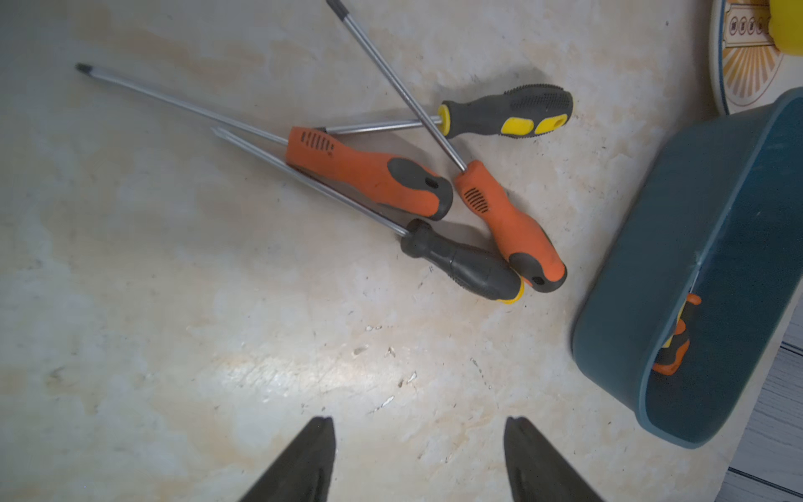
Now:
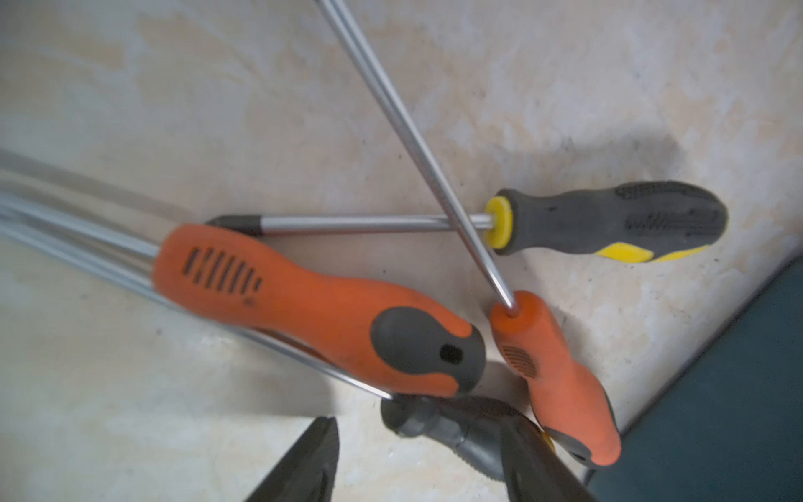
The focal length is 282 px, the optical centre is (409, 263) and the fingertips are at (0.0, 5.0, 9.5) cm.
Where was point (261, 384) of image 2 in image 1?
[330, 238]
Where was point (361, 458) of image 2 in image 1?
[395, 301]
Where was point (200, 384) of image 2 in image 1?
[299, 235]
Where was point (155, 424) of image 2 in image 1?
[277, 263]
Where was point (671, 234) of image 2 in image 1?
[536, 106]
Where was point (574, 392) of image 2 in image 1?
[515, 218]
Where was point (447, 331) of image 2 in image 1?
[427, 172]
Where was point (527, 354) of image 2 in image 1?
[477, 190]
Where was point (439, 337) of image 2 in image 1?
[423, 174]
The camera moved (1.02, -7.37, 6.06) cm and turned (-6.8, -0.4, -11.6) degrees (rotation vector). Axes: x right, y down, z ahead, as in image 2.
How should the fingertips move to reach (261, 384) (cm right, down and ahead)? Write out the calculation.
Same point in image 1: (330, 238)
Lens distortion: small
Corrected for the turn = (330, 238) rotated by (6.8, 0.4, 11.6) degrees = (341, 188)
Disparity in y = 188 - 384 = -196 px
Pixels from centre = 188 - 263 = -75 px
Depth = (focal length * move down - pixels from centre * move ahead) / disparity = (282 * (-7.37) - (-75) * 6.06) / (-196) = (-2078.34 - (-454.5)) / (-196) = -1623.84 / (-196) = 8.3 cm
Right of the camera ~ -4.4 cm
Down from the camera ~ 3.3 cm
From the fingertips = (right, down, depth) - fingertips = (-4.4, 3.3, 8.3) - (0.0, 5.0, 9.5) = (-4.4, -1.7, -1.2) cm
If I closed now, would that point be between the fingertips? no
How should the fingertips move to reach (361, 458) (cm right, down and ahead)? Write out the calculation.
Same point in image 1: (395, 301)
Lens distortion: small
Corrected for the turn = (395, 301) rotated by (6.8, 0.4, 11.6) degrees = (393, 264)
Disparity in y = 264 - 458 = -194 px
Pixels from centre = 264 - 263 = 1 px
Depth = (focal length * move down - pixels from centre * move ahead) / disparity = (282 * (-7.37) - 1 * 6.06) / (-194) = (-2078.34 - 6.06) / (-194) = -2084.4 / (-194) = 10.7 cm
Right of the camera ~ -1.9 cm
Down from the camera ~ 6.9 cm
From the fingertips = (right, down, depth) - fingertips = (-1.9, 6.9, 10.7) - (0.0, 5.0, 9.5) = (-1.9, 1.9, 1.2) cm
If I closed now, would that point be between the fingertips? no
